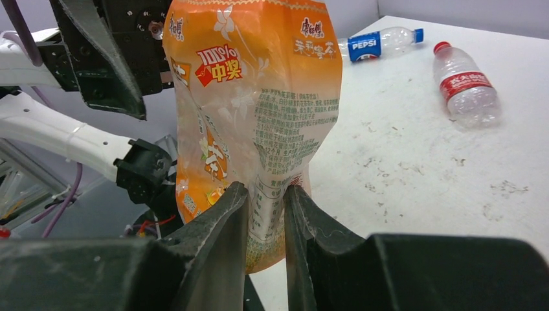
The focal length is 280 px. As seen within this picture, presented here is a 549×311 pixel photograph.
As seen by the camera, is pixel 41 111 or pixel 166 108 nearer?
pixel 41 111

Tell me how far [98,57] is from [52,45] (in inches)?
6.07

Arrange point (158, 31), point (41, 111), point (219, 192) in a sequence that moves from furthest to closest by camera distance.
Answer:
point (41, 111), point (158, 31), point (219, 192)

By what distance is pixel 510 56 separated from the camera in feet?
1.759

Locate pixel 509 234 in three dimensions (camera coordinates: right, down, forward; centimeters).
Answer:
(27.7, 9.2, 32.4)

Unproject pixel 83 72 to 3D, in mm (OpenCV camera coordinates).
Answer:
(-134, -58, 197)

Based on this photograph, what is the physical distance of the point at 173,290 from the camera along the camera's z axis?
0.148 feet

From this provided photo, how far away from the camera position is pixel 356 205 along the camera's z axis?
0.423 m

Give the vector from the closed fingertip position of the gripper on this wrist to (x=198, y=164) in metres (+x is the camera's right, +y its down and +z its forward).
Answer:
(-0.041, -0.012, 0.019)

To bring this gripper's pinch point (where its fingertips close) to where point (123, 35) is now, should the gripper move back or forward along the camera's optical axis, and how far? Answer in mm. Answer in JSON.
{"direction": "forward", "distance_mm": 65}

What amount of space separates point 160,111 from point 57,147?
12.75 inches

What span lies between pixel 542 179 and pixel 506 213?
72mm

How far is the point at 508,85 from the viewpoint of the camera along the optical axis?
1.593 ft

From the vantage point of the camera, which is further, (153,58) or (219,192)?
(153,58)

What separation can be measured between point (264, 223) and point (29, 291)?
0.099 meters

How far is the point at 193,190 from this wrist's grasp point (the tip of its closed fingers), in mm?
51

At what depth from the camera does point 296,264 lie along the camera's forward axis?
9.1 centimetres

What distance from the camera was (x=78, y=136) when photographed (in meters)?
0.441

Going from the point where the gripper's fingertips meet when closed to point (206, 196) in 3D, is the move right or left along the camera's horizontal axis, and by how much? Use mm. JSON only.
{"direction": "left", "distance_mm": 36}

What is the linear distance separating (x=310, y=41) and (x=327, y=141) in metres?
0.452

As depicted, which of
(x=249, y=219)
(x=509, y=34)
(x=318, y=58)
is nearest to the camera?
(x=318, y=58)

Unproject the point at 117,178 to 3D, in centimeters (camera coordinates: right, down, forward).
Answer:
(-25.2, 3.8, 45.4)

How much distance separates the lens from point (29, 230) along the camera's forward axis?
68.3 cm

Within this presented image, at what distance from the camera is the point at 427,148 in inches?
17.83

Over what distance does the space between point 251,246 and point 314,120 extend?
0.065 m

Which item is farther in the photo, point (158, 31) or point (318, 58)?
point (158, 31)

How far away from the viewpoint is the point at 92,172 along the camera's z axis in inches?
27.72
